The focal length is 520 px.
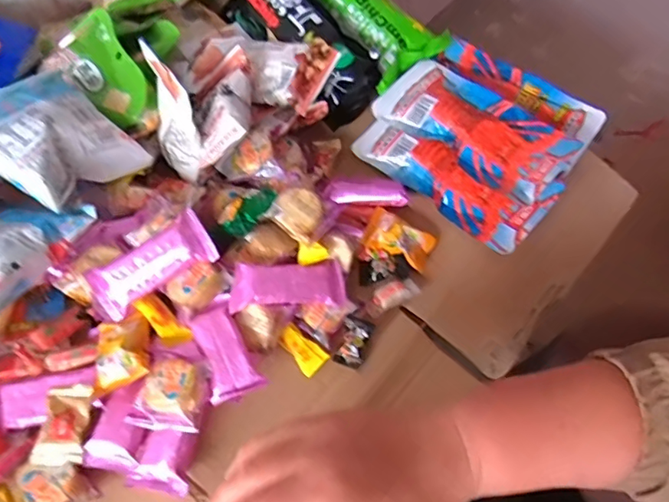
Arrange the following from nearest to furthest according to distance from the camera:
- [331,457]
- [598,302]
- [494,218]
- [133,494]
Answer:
[331,457] → [133,494] → [494,218] → [598,302]

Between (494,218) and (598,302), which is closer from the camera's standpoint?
(494,218)

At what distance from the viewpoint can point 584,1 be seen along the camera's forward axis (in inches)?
55.11

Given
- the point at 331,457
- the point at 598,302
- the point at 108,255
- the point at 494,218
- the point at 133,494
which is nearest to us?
the point at 331,457

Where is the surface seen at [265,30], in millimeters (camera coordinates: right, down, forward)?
(-71, -232, 568)

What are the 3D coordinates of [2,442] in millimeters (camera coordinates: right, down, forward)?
(-242, 141, 399)

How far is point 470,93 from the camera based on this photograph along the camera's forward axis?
0.546 metres

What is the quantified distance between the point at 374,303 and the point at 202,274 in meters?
0.149

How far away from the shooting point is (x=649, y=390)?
1.005ft

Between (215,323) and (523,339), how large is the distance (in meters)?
0.285

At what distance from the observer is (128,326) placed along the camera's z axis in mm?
426

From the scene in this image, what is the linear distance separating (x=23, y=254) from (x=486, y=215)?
0.391 m

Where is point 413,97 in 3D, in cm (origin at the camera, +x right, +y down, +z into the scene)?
(8.4, -15.9, 54.7)

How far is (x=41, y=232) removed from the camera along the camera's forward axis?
40.9 centimetres

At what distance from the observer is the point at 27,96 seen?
17.96 inches

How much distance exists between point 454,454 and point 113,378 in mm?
263

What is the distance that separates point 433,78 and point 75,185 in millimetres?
359

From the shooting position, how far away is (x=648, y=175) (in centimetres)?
121.7

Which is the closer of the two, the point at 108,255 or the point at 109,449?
the point at 109,449

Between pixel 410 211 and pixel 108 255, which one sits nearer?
pixel 108 255

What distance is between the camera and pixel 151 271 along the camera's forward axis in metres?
0.431

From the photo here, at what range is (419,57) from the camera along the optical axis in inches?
22.57

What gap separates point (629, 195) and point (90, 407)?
549mm
